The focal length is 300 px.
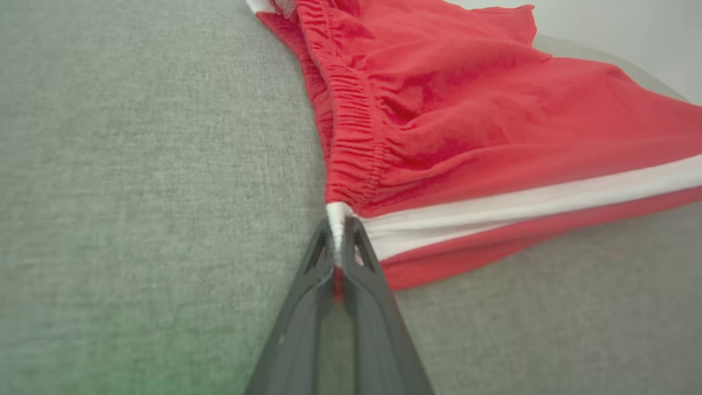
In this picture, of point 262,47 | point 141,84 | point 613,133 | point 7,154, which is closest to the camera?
point 7,154

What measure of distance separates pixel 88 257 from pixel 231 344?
0.168ft

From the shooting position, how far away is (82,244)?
0.086 m

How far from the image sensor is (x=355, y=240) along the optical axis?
9.9 centimetres

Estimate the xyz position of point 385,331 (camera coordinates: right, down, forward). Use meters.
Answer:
(0.008, 0.030, 0.065)

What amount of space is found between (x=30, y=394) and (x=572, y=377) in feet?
0.565

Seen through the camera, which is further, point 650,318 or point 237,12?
point 237,12

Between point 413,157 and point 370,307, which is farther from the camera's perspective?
point 413,157

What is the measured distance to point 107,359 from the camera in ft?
0.237

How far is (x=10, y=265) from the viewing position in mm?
77

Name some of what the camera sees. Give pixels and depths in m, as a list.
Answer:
- garment (464,124): 0.157 m

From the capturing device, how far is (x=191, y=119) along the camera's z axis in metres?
0.126

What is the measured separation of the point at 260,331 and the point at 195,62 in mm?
134

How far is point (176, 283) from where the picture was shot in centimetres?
8.8

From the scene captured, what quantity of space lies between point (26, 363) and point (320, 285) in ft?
0.260

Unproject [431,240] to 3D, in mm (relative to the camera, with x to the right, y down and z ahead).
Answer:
(33, 18, 124)

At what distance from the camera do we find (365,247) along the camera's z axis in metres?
0.094

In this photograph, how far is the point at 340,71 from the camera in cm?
16.1
